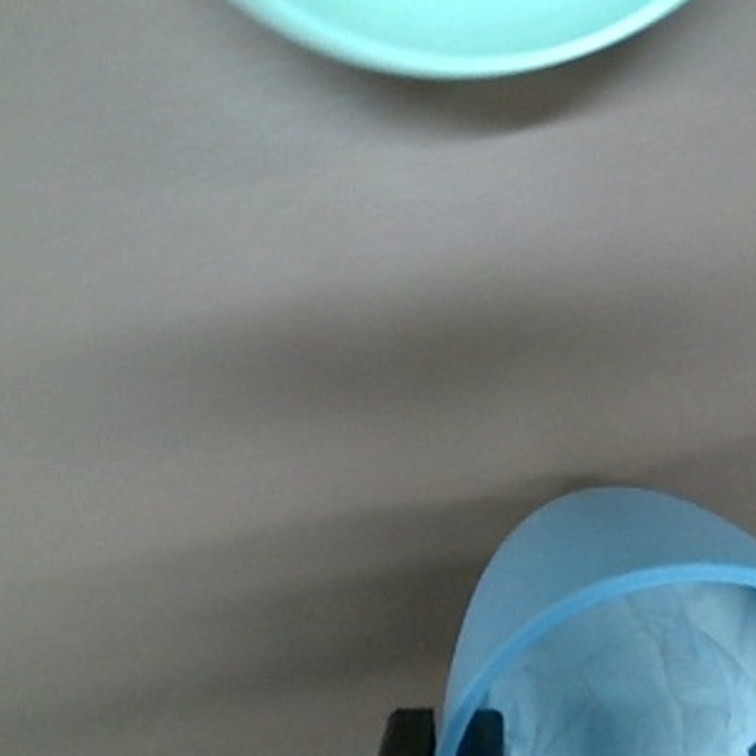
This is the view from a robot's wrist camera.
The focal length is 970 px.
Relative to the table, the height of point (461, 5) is 2 cm.
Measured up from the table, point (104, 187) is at 0 cm.
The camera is 25 cm above the table.
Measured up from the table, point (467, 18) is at 2 cm.
